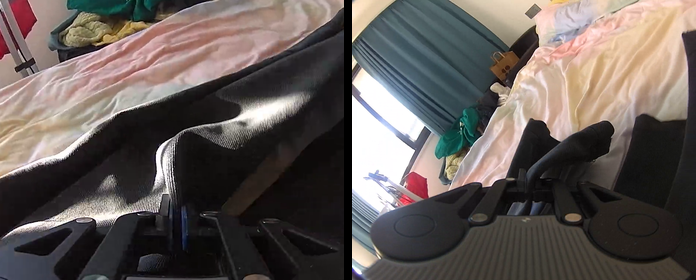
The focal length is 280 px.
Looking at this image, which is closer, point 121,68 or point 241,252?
point 241,252

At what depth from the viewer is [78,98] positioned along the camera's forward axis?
0.43 metres

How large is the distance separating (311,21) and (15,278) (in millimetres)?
669

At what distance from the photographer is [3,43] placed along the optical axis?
1010mm

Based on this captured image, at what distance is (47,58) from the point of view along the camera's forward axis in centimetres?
149.9

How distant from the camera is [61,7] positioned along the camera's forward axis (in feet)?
4.73

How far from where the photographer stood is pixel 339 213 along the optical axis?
190 mm

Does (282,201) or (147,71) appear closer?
(282,201)

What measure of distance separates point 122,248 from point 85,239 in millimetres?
16

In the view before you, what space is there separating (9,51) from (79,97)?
0.92m

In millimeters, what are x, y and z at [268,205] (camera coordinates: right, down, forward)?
(76, 52, 206)

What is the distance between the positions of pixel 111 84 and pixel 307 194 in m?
0.34

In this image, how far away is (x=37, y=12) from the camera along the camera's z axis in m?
1.39

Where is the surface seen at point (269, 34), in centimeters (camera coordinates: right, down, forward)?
(19.5, -21.0, 49.9)

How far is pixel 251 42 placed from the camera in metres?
0.48

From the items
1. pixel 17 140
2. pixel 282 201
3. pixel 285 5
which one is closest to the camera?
pixel 282 201

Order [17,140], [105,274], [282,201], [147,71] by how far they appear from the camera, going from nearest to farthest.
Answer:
[105,274] < [282,201] < [17,140] < [147,71]

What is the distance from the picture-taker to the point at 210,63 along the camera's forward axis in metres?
0.45

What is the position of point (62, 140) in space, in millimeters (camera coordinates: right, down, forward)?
(-151, 0, 363)

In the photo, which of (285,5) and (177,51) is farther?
(285,5)

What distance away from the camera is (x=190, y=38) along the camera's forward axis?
521mm

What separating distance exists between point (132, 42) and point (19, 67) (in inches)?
30.77
